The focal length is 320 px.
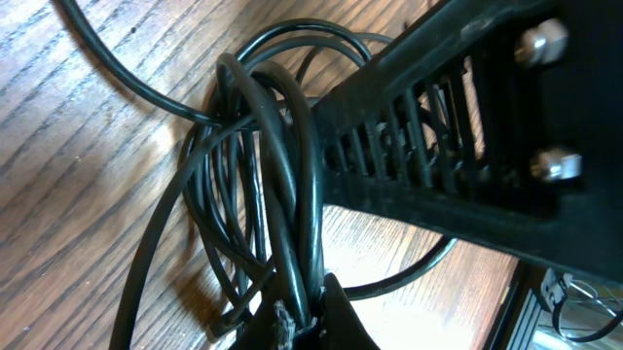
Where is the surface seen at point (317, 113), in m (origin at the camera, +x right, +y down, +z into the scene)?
(0.001, -0.016, 0.081)

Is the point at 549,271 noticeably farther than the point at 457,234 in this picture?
Yes

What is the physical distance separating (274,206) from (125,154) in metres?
0.08

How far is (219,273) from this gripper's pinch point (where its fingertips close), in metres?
0.07

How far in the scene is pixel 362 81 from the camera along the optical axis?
0.236 feet

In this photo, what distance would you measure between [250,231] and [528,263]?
1.148 feet

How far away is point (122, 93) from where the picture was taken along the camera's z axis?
0.12 meters

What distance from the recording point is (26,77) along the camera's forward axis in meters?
0.10

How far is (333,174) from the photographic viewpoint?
0.270 ft

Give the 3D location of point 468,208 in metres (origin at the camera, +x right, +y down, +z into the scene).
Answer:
(0.032, 0.007, 0.066)

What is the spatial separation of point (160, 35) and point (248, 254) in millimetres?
97

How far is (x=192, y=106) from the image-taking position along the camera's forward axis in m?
0.14

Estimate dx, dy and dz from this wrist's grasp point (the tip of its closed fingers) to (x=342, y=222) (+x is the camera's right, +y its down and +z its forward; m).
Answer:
(0.019, -0.005, 0.100)

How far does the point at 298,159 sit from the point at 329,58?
0.376 feet

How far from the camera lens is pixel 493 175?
2.54 inches

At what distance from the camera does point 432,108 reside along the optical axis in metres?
0.07

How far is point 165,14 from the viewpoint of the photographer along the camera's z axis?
0.415 ft

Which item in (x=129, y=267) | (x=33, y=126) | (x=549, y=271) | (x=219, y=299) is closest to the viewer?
(x=33, y=126)

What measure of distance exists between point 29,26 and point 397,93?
122mm

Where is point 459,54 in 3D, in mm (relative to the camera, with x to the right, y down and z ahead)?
(28, -23, 60)

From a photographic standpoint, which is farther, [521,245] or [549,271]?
[549,271]

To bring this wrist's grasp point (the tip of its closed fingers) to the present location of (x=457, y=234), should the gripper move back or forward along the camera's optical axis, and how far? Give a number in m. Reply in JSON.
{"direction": "back", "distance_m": 0.026}

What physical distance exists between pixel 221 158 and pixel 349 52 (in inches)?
3.43

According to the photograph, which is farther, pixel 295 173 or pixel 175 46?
pixel 175 46

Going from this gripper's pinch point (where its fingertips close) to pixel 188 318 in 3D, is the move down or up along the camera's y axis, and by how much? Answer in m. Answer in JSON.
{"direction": "down", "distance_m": 0.032}

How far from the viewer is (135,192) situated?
0.13m

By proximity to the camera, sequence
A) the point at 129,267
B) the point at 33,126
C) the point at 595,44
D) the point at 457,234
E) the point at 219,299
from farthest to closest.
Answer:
1. the point at 219,299
2. the point at 129,267
3. the point at 33,126
4. the point at 457,234
5. the point at 595,44
